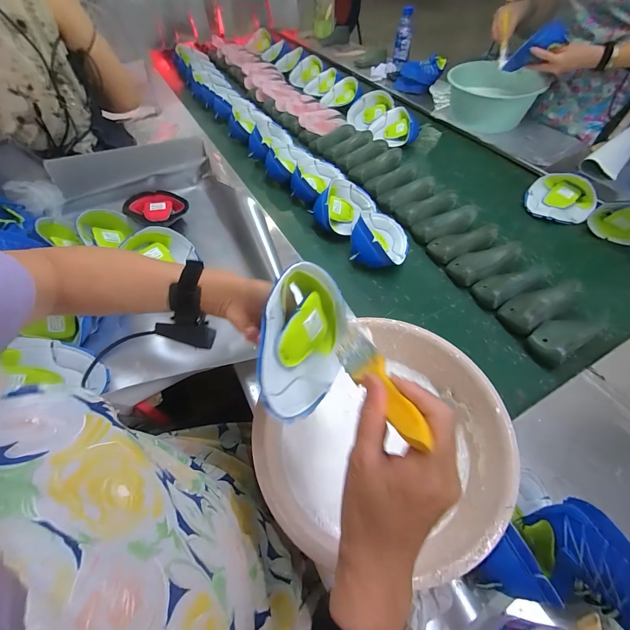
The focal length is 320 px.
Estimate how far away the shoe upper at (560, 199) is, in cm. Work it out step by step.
Opposite edges: (523, 199), (597, 199)
Actual size: about 20.0 cm
Size in the image = 597 - 523 = 74 px
Distance = focal length * actual size / size in the image = 320 * 20.0 / 74 = 86.5 cm
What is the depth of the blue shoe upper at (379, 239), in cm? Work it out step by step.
Opposite edges: (350, 239), (408, 239)
Actual size: about 13.9 cm
Size in the image = 408 - 350 = 58 px
Distance = focal length * actual size / size in the image = 320 * 13.9 / 58 = 76.7 cm
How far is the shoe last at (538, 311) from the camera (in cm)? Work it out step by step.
Opposite edges: (505, 328), (579, 281)
Actual size: about 17.8 cm
Size in the image = sqrt((579 - 505)^2 + (328 - 281)^2) = 88 px
Distance = focal length * actual size / size in the image = 320 * 17.8 / 88 = 64.7 cm
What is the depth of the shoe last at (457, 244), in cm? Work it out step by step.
Opposite edges: (426, 253), (498, 229)
Actual size: about 18.3 cm
Size in the image = sqrt((498 - 426)^2 + (253 - 229)^2) = 76 px
Distance = focal length * actual size / size in the image = 320 * 18.3 / 76 = 77.1 cm
